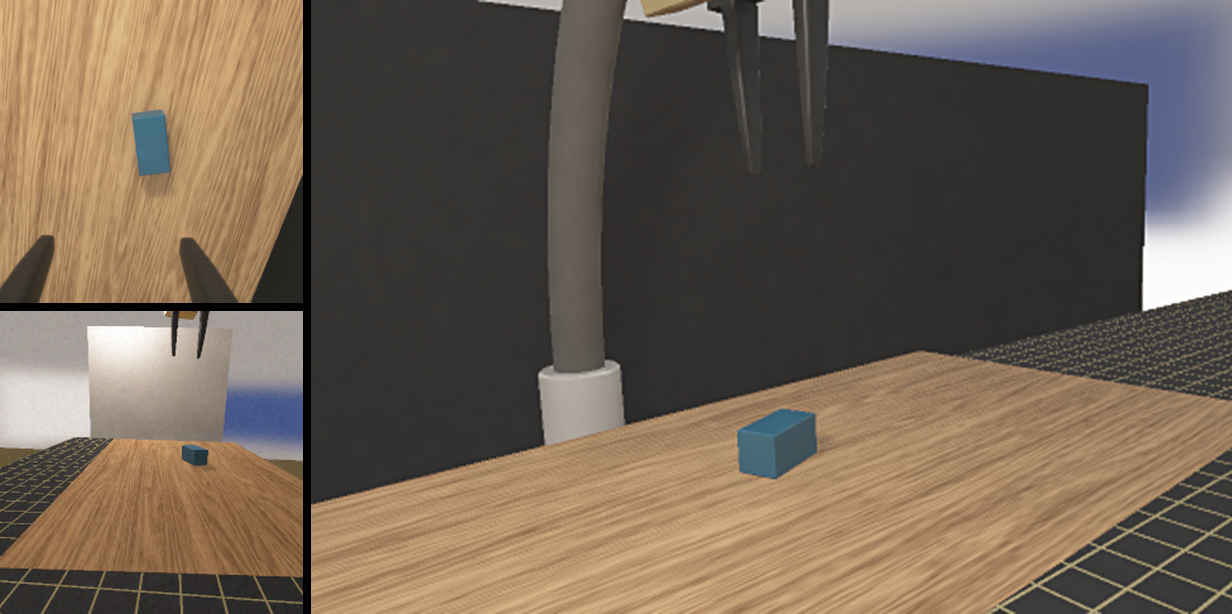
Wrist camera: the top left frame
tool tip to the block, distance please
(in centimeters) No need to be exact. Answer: The Euclidean distance from the gripper fingertips to the block is 18 centimetres.
